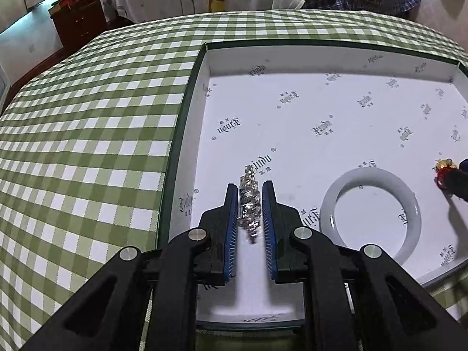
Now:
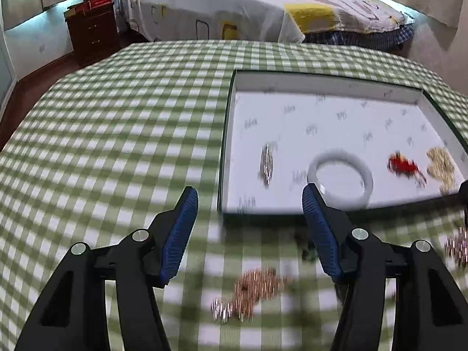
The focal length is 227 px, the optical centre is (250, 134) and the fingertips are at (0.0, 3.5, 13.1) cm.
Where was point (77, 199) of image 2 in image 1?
[28, 219]
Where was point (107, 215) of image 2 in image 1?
[54, 240]
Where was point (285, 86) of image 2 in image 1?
[280, 63]
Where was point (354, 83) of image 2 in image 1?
[375, 53]
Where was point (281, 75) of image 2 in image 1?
[275, 46]
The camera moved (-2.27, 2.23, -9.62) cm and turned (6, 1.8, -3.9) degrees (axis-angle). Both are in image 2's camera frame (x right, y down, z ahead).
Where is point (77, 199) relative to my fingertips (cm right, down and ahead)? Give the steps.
In image 1: (28, 219)
Lens distortion: too large to triangulate
Depth by eye ≈ 17.7 cm
Right of the camera ≈ -18.0 cm
Down from the camera ≈ 6.7 cm
From the fingertips = (right, down, depth) − fingertips = (-18.0, 6.7, 17.7) − (0.0, 3.5, 13.1) = (-18.0, 3.2, 4.6) cm
Between the fingers? no
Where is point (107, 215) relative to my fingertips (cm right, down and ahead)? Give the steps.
In image 1: (54, 240)
Lens distortion: too large to triangulate
Depth by eye ≈ 17.1 cm
Right of the camera ≈ -13.4 cm
Down from the camera ≈ 7.6 cm
From the fingertips = (right, down, depth) − fingertips = (-13.4, 7.6, 17.1) − (0.0, 3.5, 13.1) = (-13.4, 4.1, 4.0) cm
Between the fingers? no
